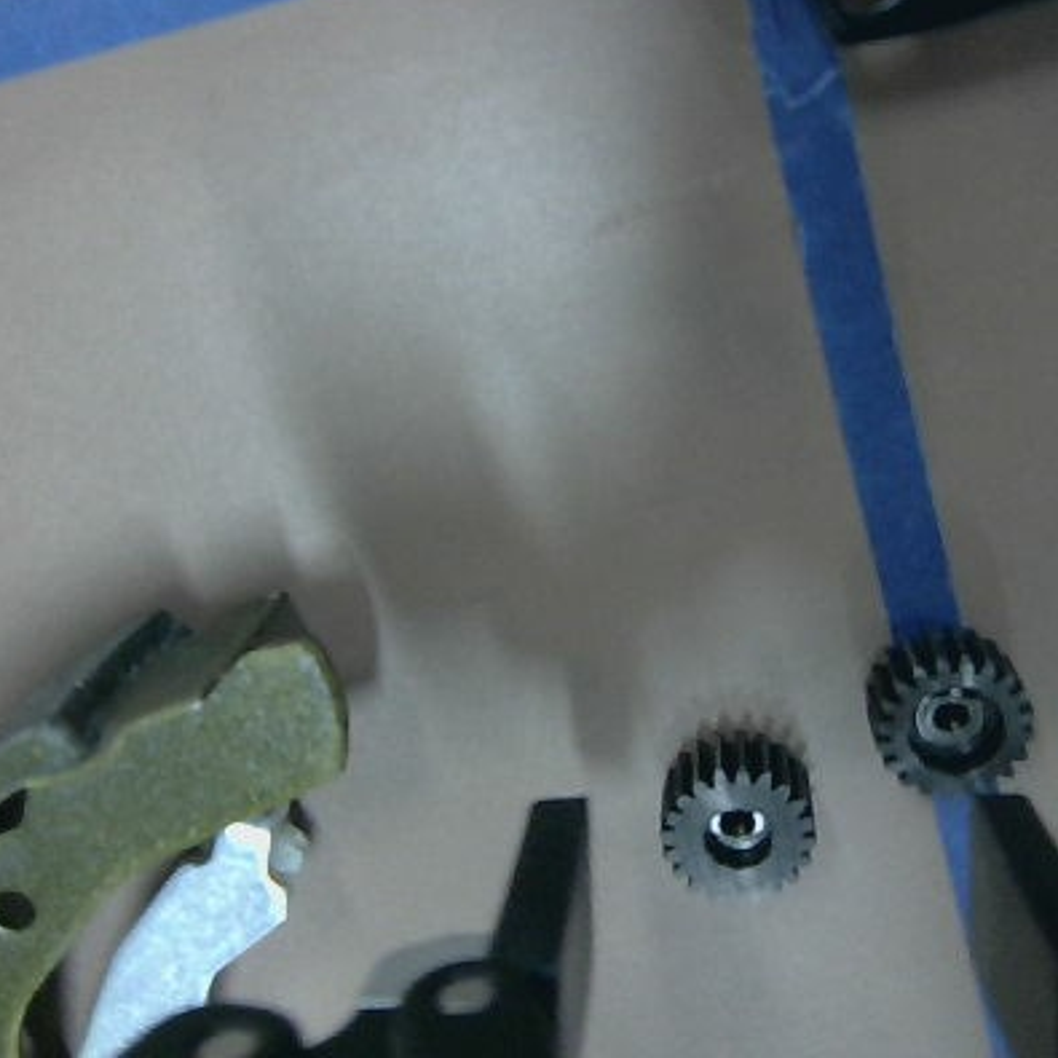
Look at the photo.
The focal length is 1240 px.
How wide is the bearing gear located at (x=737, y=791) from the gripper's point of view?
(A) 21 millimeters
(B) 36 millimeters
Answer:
A
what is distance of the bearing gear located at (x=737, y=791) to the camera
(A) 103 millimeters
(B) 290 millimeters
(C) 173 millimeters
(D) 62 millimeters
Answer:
C
